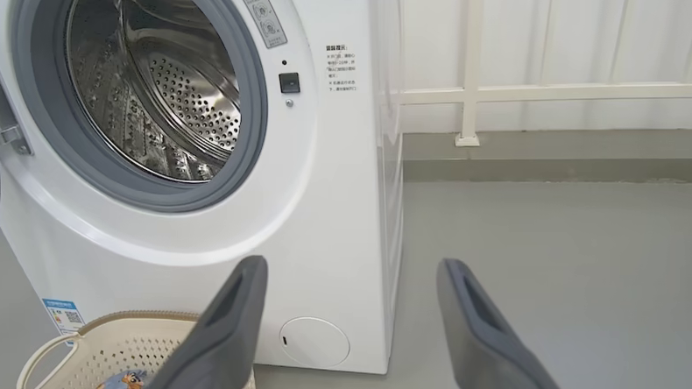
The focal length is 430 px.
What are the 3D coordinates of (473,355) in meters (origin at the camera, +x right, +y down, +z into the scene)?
(0.024, 0.030, 0.082)

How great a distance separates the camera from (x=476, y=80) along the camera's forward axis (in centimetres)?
122.9

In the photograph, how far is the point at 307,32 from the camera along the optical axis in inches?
16.80

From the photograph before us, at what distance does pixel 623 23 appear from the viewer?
3.724ft

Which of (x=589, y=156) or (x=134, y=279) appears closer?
(x=134, y=279)

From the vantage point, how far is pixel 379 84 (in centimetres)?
48.7

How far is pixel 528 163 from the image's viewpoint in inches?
47.73

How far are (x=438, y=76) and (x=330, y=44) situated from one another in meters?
0.935

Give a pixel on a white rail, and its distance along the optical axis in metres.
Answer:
[655,93], 1.182 metres

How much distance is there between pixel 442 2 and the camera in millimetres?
1199

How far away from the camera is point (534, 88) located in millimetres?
1227

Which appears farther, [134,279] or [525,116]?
[525,116]

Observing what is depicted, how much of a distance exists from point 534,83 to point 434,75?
29.0 centimetres

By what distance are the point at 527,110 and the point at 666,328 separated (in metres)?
0.809

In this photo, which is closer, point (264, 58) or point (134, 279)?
point (264, 58)

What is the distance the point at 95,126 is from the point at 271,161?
29.1cm

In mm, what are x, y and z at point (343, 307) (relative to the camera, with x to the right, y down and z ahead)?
(-4, 152, 589)

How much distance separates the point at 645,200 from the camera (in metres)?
1.081
